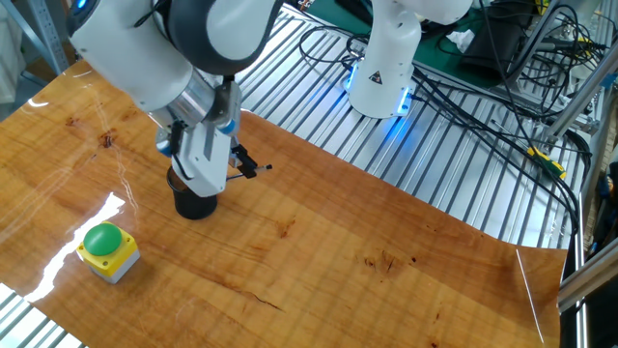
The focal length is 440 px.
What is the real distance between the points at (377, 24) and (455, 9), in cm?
18.5
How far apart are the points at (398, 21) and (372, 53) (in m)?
0.095
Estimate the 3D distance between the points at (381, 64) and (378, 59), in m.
0.014
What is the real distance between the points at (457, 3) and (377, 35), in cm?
19.9
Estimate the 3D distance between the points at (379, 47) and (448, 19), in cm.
17.8
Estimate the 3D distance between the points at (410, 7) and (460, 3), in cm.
9.8
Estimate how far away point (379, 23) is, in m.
0.953
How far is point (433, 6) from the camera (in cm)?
83.3
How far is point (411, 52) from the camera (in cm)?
99.2
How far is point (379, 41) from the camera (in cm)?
97.6
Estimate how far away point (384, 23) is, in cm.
94.6
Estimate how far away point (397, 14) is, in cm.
94.9
